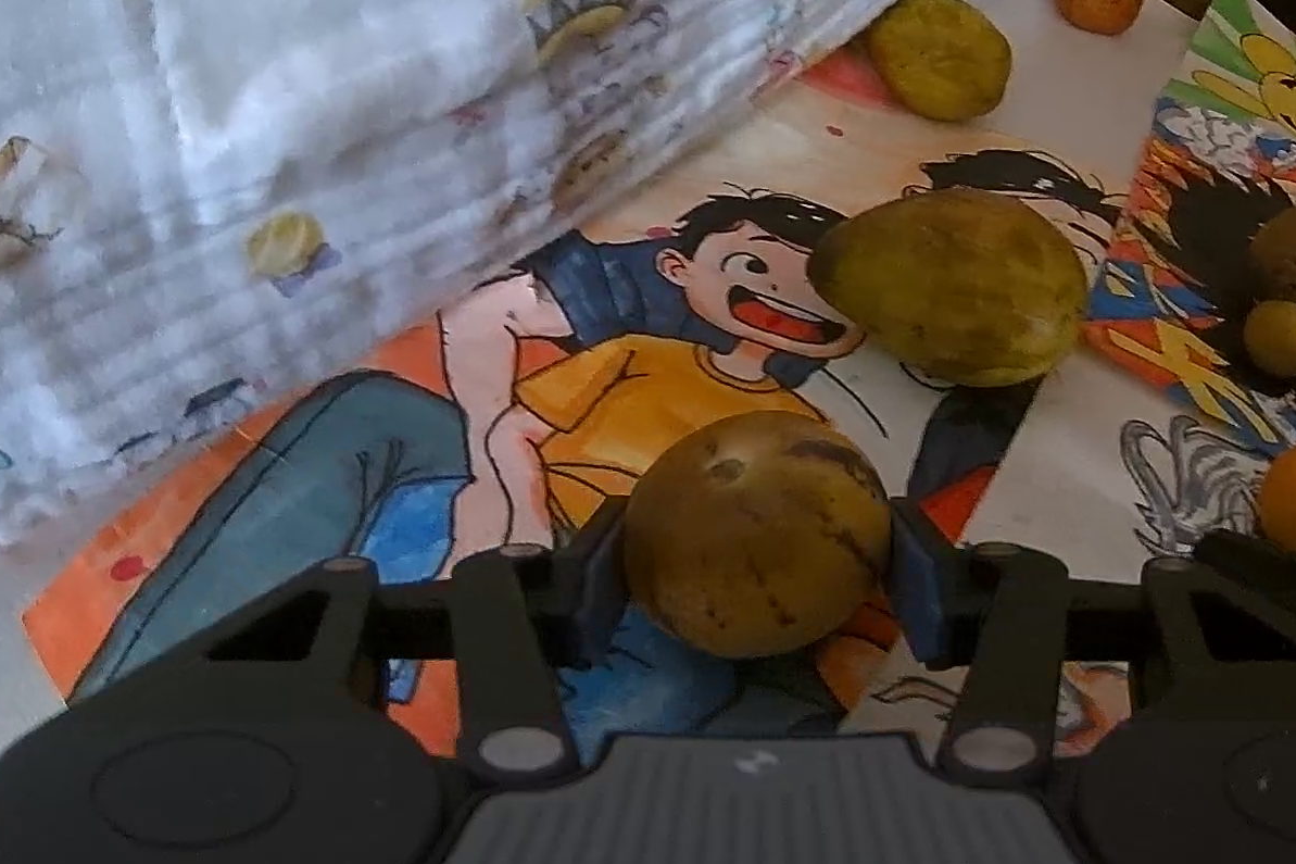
The yellow fruit at (760, 524): how wide? Use millimetres. No need to be exact. Number only.
46
